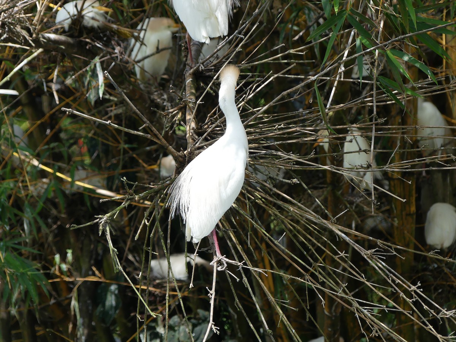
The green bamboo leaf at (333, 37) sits 1.6 meters from the camera.
